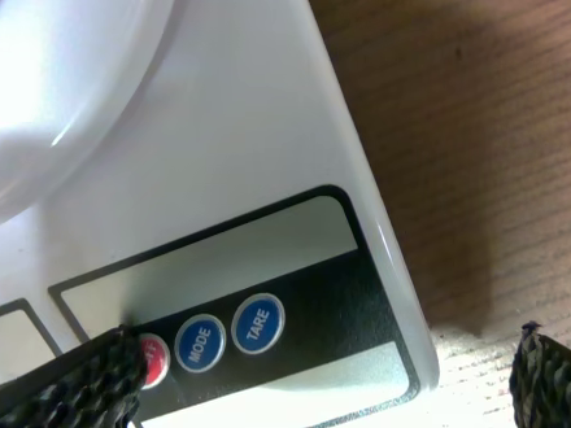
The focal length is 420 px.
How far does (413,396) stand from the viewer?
0.096 metres

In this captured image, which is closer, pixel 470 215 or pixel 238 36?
pixel 238 36

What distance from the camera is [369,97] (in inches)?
4.00

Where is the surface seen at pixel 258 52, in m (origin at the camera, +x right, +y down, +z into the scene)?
(-0.005, -0.031, 0.082)

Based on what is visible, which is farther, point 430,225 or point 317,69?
point 430,225

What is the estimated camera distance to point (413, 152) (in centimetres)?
10.2

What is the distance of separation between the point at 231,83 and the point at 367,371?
0.069 meters

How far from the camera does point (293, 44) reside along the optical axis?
81 millimetres

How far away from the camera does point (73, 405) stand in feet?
0.272

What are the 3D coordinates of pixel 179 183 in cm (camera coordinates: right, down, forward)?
(-2.1, -0.6, 8.8)

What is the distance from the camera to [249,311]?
94mm

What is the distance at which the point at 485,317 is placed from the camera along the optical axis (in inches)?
4.17

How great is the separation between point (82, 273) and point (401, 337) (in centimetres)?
7.1

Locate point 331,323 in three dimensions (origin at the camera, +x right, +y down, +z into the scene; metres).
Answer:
(0.010, 0.024, 0.093)

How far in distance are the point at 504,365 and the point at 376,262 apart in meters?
0.053

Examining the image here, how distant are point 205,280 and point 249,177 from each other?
2.5 centimetres

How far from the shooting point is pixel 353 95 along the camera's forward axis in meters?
0.102

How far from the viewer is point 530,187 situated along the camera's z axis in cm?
10.0

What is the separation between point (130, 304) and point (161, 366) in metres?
0.017

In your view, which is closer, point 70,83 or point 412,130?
point 70,83

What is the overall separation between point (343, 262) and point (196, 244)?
0.102 feet
